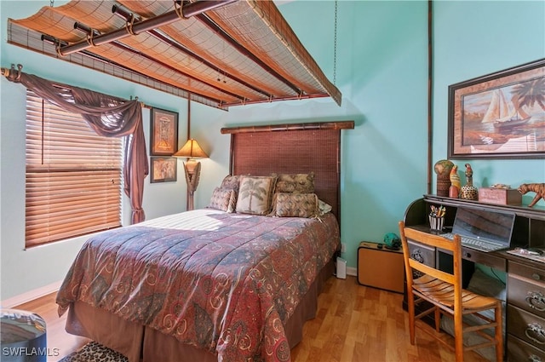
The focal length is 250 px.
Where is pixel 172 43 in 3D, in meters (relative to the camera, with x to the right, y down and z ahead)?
(-0.76, -1.04, 1.89)

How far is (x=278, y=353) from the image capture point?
4.16 ft

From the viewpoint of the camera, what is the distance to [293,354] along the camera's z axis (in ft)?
5.96

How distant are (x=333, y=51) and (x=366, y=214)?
222 centimetres

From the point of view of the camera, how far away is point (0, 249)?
7.47ft

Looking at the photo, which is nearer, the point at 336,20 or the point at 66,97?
the point at 66,97

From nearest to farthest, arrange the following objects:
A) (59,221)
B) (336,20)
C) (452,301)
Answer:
(452,301) < (59,221) < (336,20)

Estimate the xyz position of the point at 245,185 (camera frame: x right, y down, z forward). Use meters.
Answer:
(-0.34, 0.05, 3.21)

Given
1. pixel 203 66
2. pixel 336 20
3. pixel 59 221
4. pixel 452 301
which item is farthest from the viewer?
pixel 336 20

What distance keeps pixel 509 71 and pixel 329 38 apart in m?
2.08

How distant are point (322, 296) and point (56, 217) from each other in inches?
120

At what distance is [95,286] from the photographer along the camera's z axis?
1.77 meters

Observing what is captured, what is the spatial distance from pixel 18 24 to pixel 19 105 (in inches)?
47.7

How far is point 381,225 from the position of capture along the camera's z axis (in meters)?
3.10

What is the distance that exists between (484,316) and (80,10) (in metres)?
3.39

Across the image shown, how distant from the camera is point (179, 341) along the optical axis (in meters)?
1.52

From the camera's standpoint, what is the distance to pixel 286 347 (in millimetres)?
1291

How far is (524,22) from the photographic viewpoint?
199 cm

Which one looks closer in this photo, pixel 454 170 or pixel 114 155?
pixel 454 170

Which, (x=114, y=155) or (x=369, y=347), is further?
(x=114, y=155)

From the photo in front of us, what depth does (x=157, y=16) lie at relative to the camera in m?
1.44

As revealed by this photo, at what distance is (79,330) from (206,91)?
8.40ft

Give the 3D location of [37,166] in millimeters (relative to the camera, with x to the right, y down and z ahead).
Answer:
(-2416, -149, 2562)
